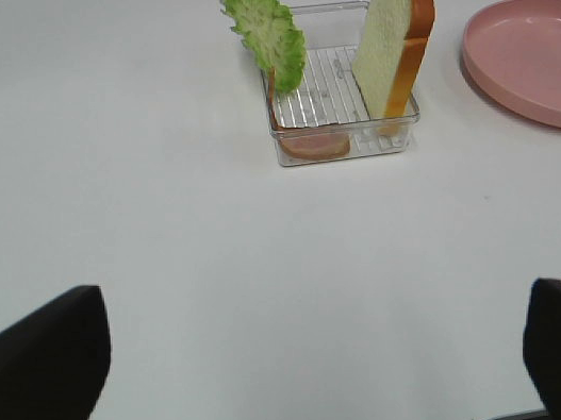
**Question:** What's the planar correction from the current tool axis to the bread near <399, 18>?
A) 7.6 centimetres right and 4.3 centimetres down
B) 7.6 centimetres left and 4.3 centimetres up
C) 7.6 centimetres right and 4.3 centimetres up
D) 7.6 centimetres left and 4.3 centimetres down
**Answer:** C

**Question:** How far must I push the gripper forward so the fingertips line up with the bread near <399, 18>?
A) 54.9 centimetres
B) 36.6 centimetres
C) 82.4 centimetres
**Answer:** B

